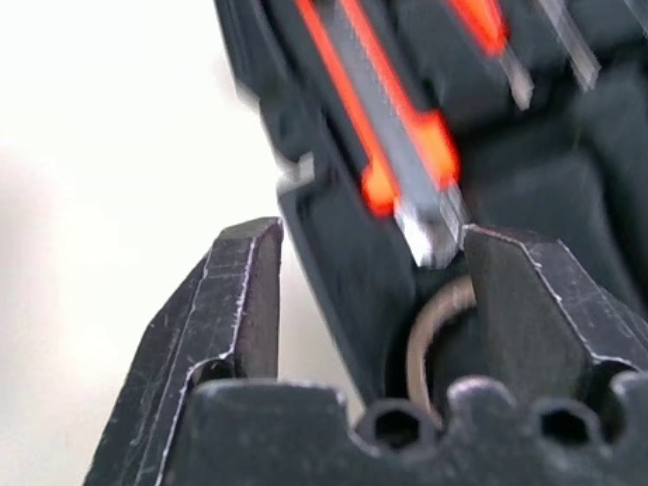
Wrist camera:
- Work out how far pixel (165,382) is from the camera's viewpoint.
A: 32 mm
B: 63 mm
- B
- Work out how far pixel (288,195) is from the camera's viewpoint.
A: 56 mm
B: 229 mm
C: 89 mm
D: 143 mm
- D
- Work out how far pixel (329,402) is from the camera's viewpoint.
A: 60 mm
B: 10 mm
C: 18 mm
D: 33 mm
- A
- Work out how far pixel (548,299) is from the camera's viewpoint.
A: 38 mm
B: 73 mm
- B
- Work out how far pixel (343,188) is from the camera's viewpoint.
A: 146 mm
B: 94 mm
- A
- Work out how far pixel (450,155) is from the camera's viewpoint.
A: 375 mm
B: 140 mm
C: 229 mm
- B
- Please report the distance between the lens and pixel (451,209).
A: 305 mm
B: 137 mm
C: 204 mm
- B
